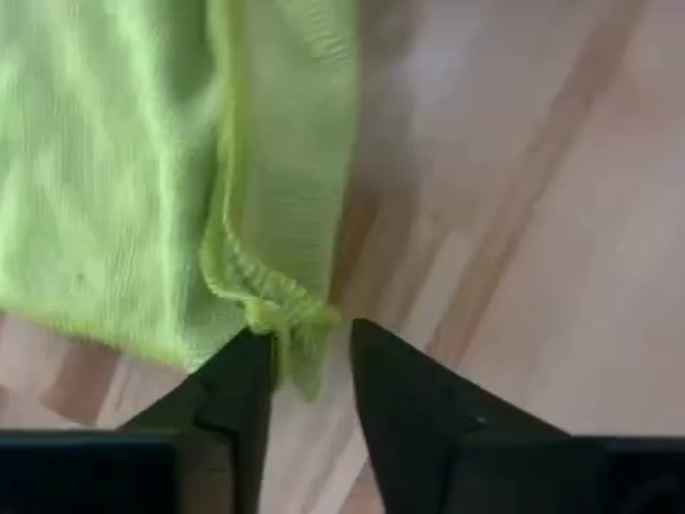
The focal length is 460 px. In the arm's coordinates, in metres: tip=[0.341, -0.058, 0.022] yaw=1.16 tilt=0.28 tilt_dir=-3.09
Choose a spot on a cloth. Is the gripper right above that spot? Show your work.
Cloth: pixel (84, 149)
Going straight down, the gripper lands at: (324, 320)
Error right in the picture: about -0.075 m
Error up in the picture: about 0.051 m
Picture right, in the arm's axes = (cos(yaw), sin(yaw)) = (cos(1.16), sin(1.16)) = (0.399, 0.917)
Picture up, in the arm's axes = (-sin(yaw), cos(yaw)) = (-0.917, 0.399)
Move = error right * picture right + error up * picture up = -0.075 * (0.399, 0.917) + 0.051 * (-0.917, 0.399) = (-0.077, -0.048) m
Goal = tip + move = (0.341, -0.058) + (-0.077, -0.048) = (0.264, -0.106) m
Distance to move = sqrt((-0.077)^2 + (-0.048)^2) = 0.091 m
Lined up (within 0.02 m)? 0.091 >= 0.02, so no
